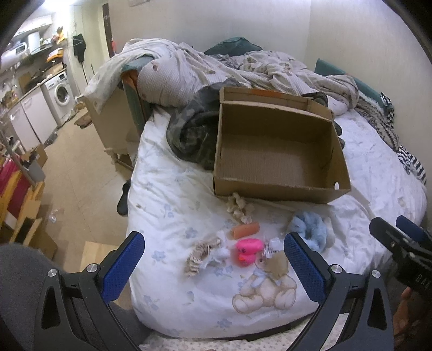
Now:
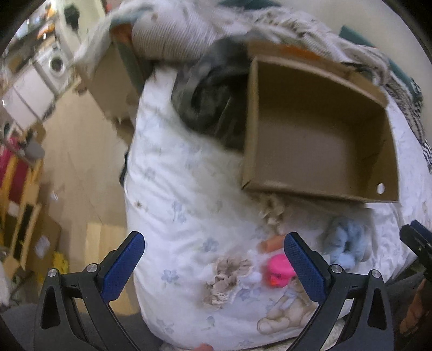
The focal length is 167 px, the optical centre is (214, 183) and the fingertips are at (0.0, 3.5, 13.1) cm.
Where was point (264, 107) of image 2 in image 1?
[233, 138]
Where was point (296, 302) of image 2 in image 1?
[267, 281]
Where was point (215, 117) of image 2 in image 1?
[196, 147]
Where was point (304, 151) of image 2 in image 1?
[265, 166]
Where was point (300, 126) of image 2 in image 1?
[262, 148]
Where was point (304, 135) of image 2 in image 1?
[265, 154]
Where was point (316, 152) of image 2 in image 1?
[276, 166]
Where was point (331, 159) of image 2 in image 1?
[289, 169]
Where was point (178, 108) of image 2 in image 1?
[171, 142]
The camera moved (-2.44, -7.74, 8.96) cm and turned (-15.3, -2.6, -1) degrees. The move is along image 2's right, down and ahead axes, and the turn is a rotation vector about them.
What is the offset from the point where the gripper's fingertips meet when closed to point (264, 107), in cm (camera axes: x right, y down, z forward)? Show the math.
In image 1: (233, 138)
Lens distortion: too large to triangulate
Estimated depth ≈ 28.0 cm
Right of the camera ≈ 9.5 cm
Down from the camera ≈ -14.5 cm
Offset = (right, down, depth) - fingertips = (9.5, -14.5, 28.0) - (0.0, 3.5, 13.1) = (9.5, -18.0, 14.9) cm
Is that point where the fingertips would close? no
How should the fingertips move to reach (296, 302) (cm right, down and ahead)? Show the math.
In image 1: (267, 281)
Lens distortion: too large to triangulate
Estimated depth ≈ 17.7 cm
Right of the camera ≈ 12.3 cm
Down from the camera ≈ 17.6 cm
Offset = (right, down, depth) - fingertips = (12.3, 17.6, 17.7) - (0.0, 3.5, 13.1) = (12.3, 14.1, 4.6) cm
Is that point where the fingertips would close? no
